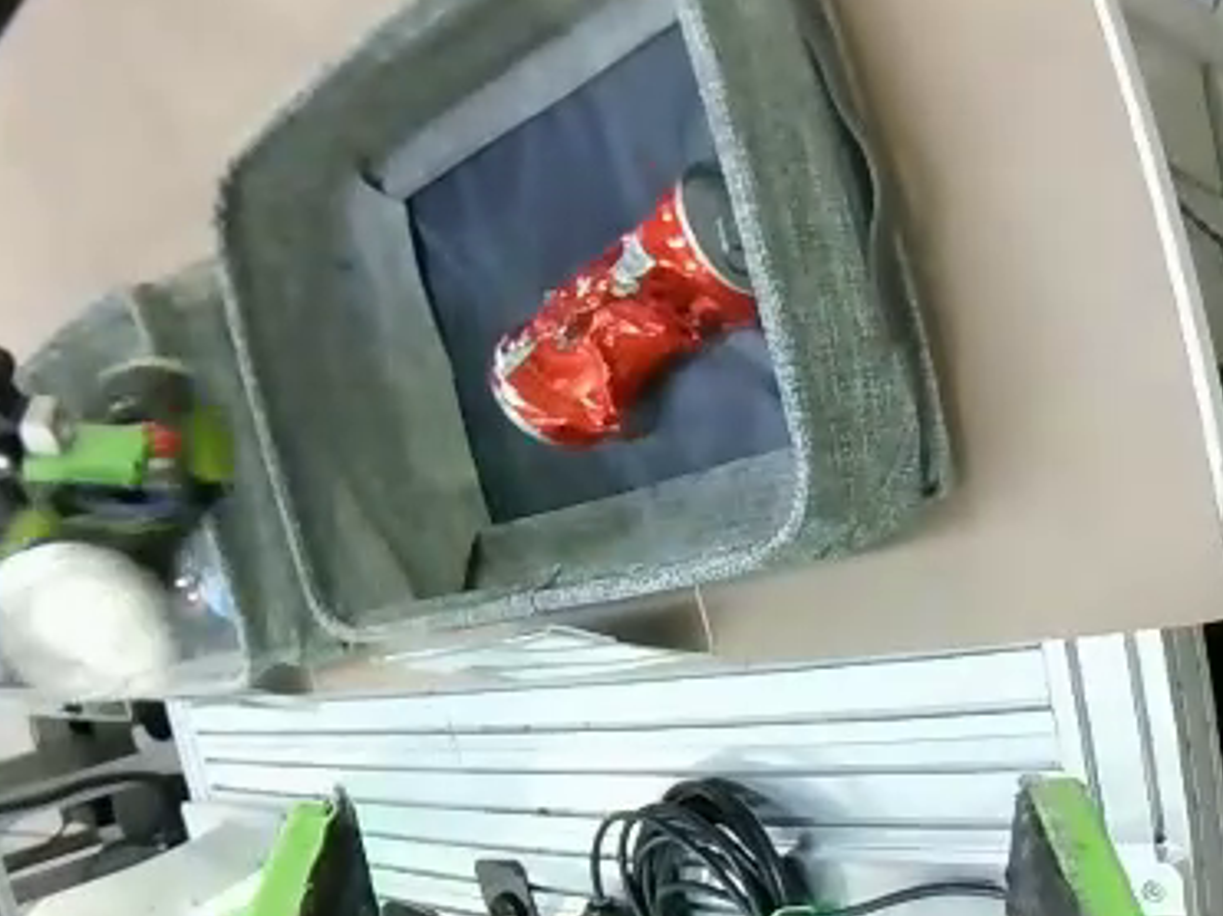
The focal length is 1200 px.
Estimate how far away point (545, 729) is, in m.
0.784
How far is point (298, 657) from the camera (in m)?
0.610
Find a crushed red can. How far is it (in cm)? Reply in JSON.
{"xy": [667, 288], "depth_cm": 39.7}
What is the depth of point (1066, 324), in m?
0.351
